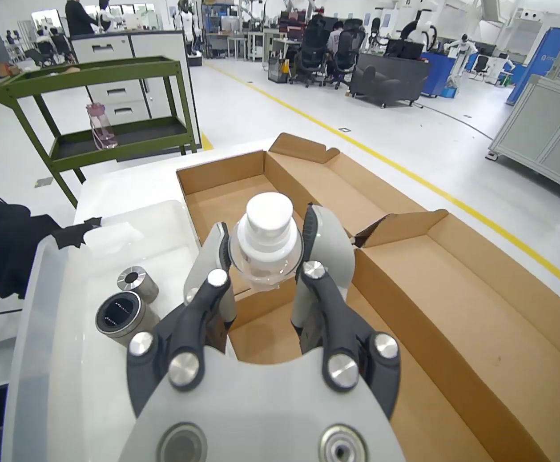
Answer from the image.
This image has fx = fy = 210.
### From the viewpoint of this shot, is point 408,148 under 1 m away?
(A) No (B) Yes
A

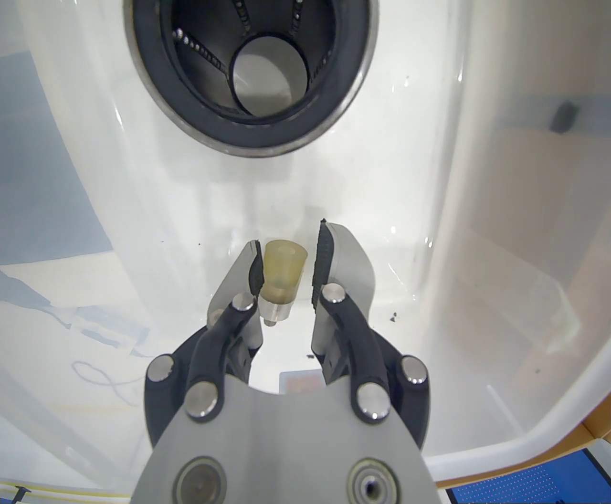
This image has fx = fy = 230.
### From the viewpoint of this shot, is point 106,120 under 0.2 m away?
(A) No (B) Yes
B

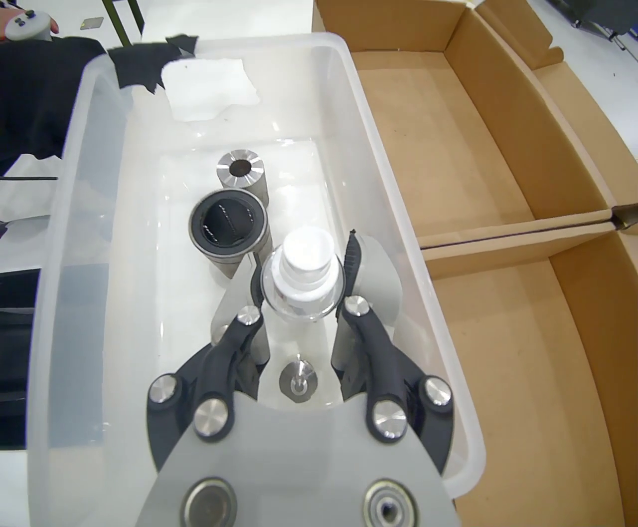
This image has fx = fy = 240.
### From the viewpoint of this shot, is point 65,208 under 0.05 m away?
(A) Yes (B) No
B

